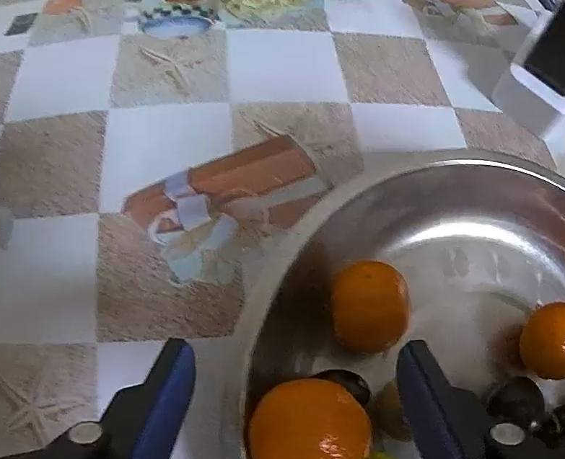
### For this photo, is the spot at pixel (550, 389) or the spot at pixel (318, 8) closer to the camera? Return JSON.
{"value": "spot at pixel (550, 389)"}

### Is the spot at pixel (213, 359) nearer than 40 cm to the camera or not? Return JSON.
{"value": true}

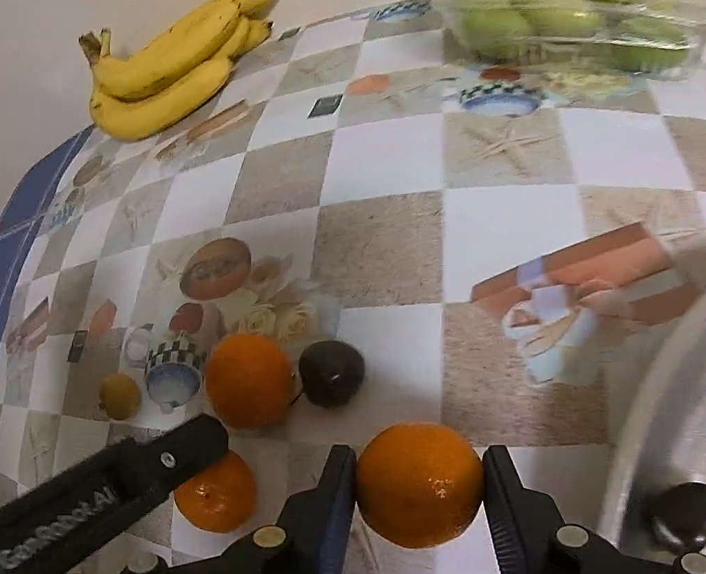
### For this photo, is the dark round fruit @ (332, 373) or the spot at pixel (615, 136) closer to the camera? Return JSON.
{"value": "dark round fruit @ (332, 373)"}

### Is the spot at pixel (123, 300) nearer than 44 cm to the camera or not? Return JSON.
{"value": true}

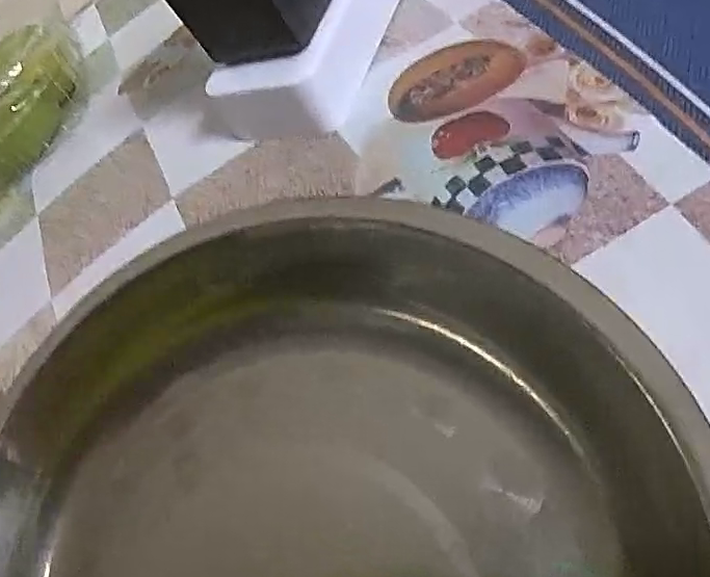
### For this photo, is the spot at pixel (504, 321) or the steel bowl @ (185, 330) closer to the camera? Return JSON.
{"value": "spot at pixel (504, 321)"}

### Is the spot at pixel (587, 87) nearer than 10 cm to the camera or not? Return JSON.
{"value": false}

